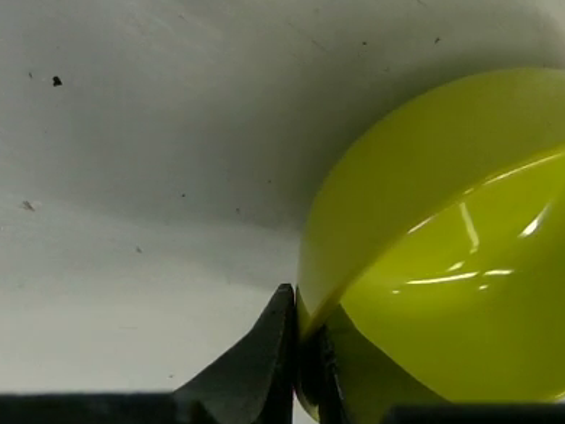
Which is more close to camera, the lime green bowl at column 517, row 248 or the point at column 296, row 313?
the point at column 296, row 313
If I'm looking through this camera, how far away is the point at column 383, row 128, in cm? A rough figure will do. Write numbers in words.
thirteen centimetres
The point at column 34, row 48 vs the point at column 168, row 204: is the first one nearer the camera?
yes
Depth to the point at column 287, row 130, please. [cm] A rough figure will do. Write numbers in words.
fourteen centimetres
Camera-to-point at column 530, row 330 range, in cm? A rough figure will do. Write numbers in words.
eighteen centimetres
